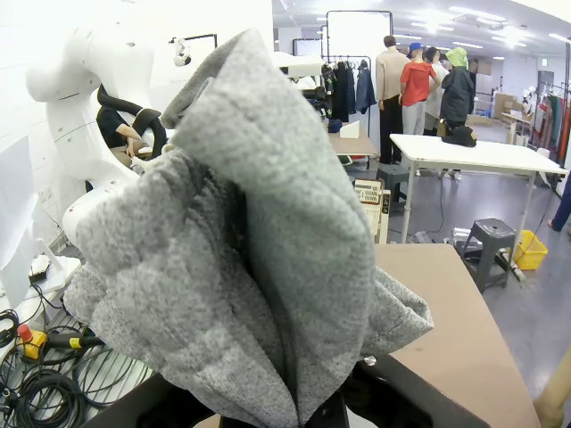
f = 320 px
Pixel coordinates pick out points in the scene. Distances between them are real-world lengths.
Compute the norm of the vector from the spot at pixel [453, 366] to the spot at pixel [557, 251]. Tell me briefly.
Roughly 2.73 m.

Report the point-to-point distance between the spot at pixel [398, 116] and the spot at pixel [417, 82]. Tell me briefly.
Around 0.55 m, point to point.

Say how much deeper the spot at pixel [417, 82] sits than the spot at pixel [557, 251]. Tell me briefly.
Around 1.15 m deeper.

